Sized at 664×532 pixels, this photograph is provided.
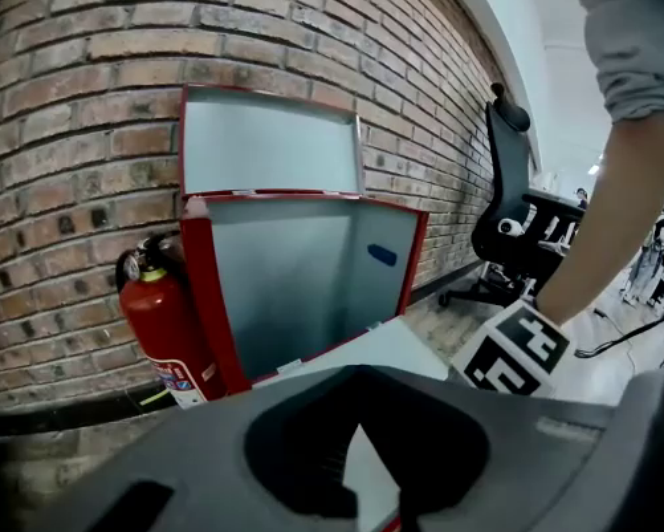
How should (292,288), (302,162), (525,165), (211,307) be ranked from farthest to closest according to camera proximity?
(525,165)
(292,288)
(302,162)
(211,307)

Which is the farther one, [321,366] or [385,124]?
[385,124]

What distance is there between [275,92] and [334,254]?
364 millimetres

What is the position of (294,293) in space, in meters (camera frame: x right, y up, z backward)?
(-0.084, -0.062, -0.444)

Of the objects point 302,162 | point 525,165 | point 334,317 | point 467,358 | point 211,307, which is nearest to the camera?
point 467,358

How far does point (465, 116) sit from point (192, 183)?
1.051 meters

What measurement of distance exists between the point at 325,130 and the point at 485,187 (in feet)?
4.048

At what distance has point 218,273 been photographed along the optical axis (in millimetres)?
171

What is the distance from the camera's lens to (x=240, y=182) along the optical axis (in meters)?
0.325

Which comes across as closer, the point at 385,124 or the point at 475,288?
the point at 385,124

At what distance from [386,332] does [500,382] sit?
0.803 feet

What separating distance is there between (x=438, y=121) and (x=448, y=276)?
0.920m

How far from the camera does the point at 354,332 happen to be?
1.831 ft

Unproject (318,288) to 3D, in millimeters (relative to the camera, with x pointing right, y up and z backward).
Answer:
(-32, -54, -477)

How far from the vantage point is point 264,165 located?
34.2cm

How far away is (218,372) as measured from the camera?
1.024 ft

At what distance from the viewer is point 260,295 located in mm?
396

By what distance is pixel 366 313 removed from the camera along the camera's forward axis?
0.495 m

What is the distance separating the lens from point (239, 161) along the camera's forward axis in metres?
0.319

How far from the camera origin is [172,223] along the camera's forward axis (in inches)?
12.43

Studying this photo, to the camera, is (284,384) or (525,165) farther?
(525,165)

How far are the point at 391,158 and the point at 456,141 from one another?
442mm

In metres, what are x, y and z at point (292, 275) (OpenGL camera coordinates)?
(-0.085, -0.020, -0.423)
